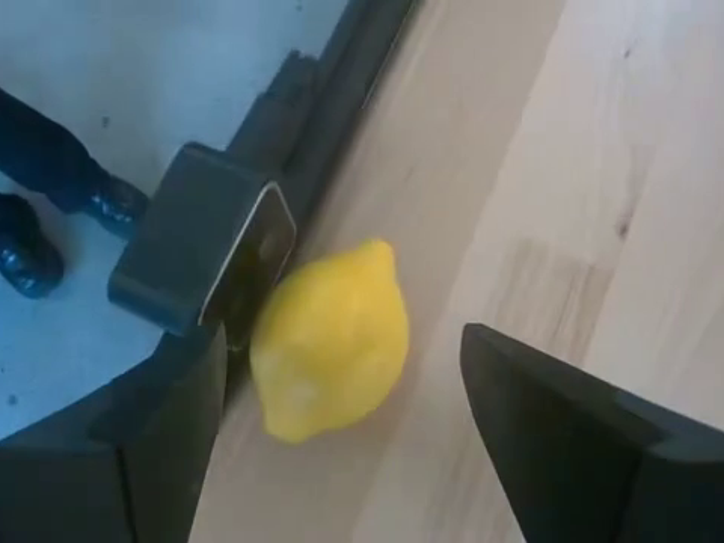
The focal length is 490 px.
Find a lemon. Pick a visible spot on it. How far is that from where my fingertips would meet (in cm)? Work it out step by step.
Where the fingertips would meet: at (351, 354), depth ≈ 10.9 cm
Lemon: at (329, 340), depth ≈ 13.0 cm
Forward = object depth − fingertip depth = 13.0 − 10.9 = 2.1 cm
Right of the fingertips ≈ -0.4 cm
Down from the fingertips ≈ 0.0 cm
Total distance = √(forward² + right² + down²) = √(2.1² + (-0.4)² + 0.0²) = 2.1 cm
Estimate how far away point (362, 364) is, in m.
0.13
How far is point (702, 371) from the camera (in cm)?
15.1
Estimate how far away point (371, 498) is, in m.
0.15
